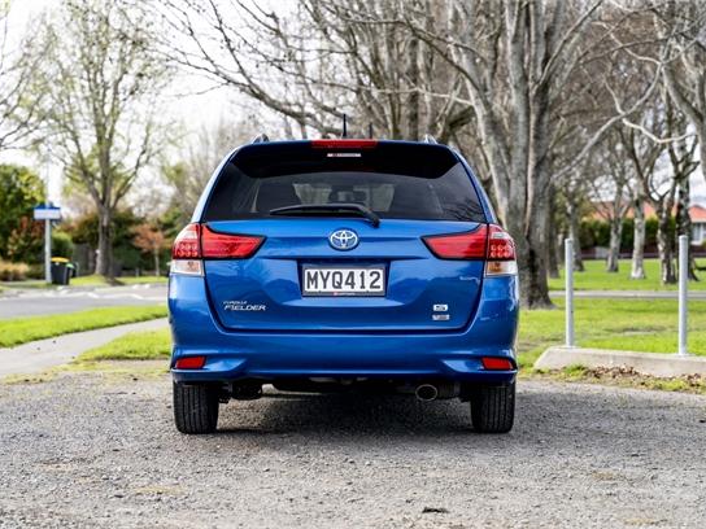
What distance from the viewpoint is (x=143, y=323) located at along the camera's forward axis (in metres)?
19.7

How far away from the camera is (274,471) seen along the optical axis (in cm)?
545

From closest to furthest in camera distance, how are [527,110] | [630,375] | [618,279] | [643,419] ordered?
[643,419] → [630,375] → [527,110] → [618,279]

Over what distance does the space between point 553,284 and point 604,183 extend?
22.1m

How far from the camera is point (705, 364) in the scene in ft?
31.1

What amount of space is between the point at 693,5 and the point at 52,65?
25.6 metres

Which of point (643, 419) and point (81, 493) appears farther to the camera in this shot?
point (643, 419)

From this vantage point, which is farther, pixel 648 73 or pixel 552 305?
pixel 648 73

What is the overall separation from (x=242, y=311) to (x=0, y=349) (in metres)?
8.71

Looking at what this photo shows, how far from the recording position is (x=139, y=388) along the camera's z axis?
9.35 metres

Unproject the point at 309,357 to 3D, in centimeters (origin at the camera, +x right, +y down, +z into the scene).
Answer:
(-24, 51, 601)

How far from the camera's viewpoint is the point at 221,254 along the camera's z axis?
6.13 m

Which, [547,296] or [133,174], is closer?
[547,296]

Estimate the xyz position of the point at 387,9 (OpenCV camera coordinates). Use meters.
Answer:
(0.61, -4.54, 19.66)

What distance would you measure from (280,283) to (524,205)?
607 inches

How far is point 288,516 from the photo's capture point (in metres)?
4.47

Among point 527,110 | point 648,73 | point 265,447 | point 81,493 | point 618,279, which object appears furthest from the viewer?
point 618,279

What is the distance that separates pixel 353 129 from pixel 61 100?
20.3m

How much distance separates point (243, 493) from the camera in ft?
16.2

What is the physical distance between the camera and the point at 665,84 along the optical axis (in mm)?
29439

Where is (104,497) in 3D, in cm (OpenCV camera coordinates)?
(-109, 102, 483)

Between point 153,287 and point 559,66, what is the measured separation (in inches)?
979

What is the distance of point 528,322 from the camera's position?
17.6 m
